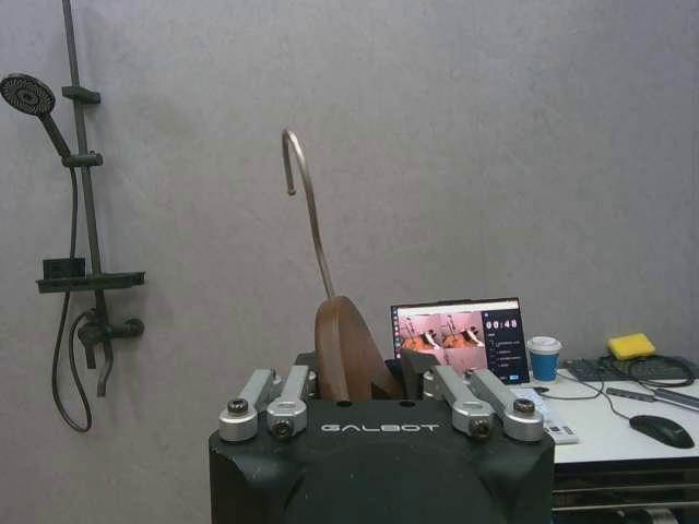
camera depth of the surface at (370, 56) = 128 cm.
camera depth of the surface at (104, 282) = 125 cm.
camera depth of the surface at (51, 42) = 130 cm.
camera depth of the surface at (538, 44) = 127 cm.
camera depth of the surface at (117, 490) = 144 cm.
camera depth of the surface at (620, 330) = 134 cm.
